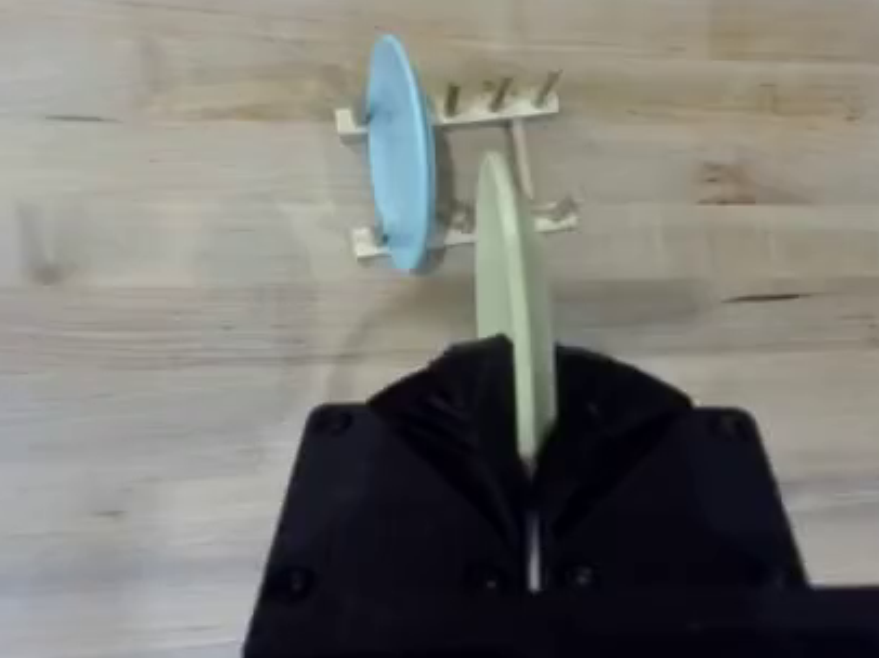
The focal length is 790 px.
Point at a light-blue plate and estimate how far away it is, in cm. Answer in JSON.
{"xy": [399, 120], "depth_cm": 37.1}
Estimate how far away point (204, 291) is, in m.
0.429
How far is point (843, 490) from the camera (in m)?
0.487
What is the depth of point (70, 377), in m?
0.415
